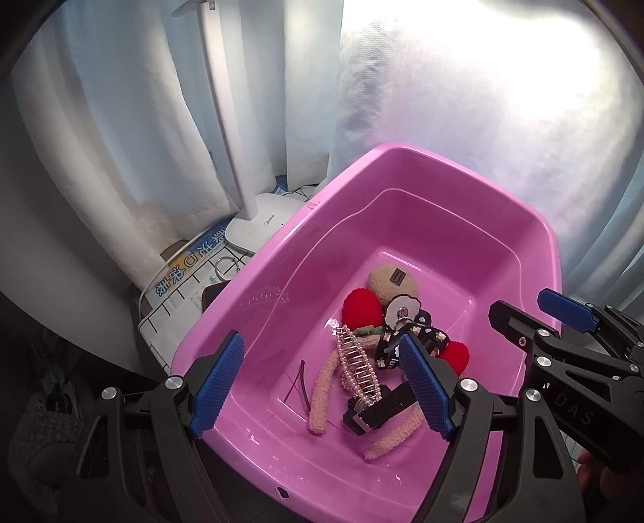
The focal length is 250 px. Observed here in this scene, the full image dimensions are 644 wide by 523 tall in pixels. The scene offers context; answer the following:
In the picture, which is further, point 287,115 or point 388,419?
point 287,115

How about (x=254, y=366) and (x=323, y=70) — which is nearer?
(x=254, y=366)

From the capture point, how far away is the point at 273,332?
0.758 feet

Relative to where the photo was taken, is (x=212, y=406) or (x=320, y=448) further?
(x=320, y=448)

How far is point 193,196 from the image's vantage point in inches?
13.54

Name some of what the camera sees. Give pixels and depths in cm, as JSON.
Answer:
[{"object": "printed sheet", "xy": [181, 278], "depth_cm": 38.7}]

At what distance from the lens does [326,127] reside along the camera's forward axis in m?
0.365

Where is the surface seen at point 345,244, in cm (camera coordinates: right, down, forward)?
(2.8, -2.9, 29.0)

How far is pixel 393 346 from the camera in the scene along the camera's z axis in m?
0.274

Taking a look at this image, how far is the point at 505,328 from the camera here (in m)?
0.111

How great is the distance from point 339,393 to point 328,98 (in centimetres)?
41.9

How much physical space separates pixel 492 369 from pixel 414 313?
0.141 m

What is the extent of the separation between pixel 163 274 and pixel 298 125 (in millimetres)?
350

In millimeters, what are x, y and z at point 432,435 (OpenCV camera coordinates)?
(139, 208, 236)

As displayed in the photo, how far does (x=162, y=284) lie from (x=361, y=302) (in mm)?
346

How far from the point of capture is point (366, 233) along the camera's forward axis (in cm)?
33.3

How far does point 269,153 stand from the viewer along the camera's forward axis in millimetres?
445

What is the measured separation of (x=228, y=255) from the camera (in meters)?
0.409
